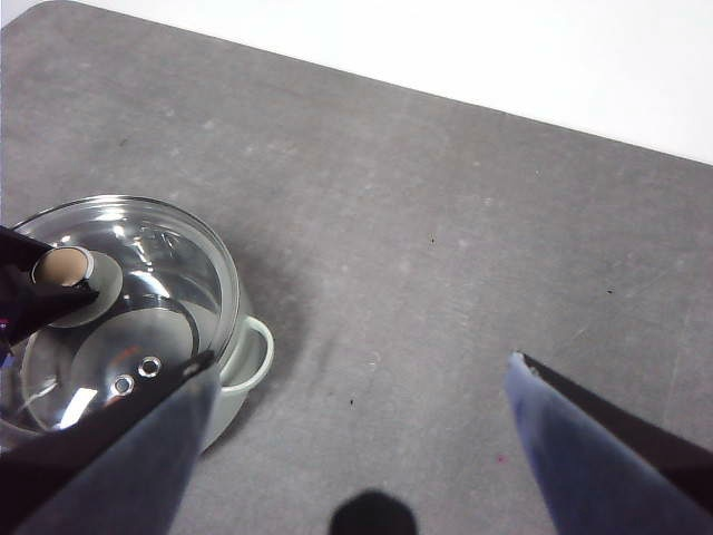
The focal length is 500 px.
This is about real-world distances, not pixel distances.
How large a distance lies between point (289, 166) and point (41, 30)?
0.532m

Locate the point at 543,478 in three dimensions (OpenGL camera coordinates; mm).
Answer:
(39, -47, -111)

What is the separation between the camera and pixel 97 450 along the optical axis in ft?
0.260

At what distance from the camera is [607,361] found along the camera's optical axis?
0.563m

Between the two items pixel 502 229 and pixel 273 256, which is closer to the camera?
pixel 273 256

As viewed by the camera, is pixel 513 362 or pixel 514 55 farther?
pixel 514 55

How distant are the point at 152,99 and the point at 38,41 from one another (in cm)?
25.7

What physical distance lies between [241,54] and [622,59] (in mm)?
581

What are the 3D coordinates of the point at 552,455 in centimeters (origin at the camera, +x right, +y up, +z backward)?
(3.9, -4.0, -10.7)

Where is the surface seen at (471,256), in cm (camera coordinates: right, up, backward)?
(13.4, 1.1, -63.4)

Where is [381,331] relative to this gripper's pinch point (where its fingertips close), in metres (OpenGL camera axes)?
(0.018, -0.049, -0.437)

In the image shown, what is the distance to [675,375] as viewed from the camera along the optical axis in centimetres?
55.8

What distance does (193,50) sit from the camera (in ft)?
2.754

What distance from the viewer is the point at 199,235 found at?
18.56 inches

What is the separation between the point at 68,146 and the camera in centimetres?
70.1

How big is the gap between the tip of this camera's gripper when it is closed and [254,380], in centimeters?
29.4

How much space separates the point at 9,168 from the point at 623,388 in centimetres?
80.8

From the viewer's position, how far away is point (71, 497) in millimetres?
72

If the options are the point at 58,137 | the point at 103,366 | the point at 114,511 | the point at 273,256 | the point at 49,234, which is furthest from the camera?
the point at 58,137

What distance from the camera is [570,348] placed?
0.570 metres

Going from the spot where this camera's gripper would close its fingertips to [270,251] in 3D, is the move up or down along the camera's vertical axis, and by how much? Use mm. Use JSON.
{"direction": "up", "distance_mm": 44}

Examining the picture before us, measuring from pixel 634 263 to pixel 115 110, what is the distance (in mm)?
753

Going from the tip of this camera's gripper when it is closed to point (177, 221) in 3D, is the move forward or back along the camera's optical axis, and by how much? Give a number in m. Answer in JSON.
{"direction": "forward", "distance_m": 0.342}

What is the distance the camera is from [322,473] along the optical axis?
0.484 m

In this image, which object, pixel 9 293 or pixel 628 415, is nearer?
pixel 628 415

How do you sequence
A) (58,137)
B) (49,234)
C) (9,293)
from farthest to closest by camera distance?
(58,137)
(49,234)
(9,293)
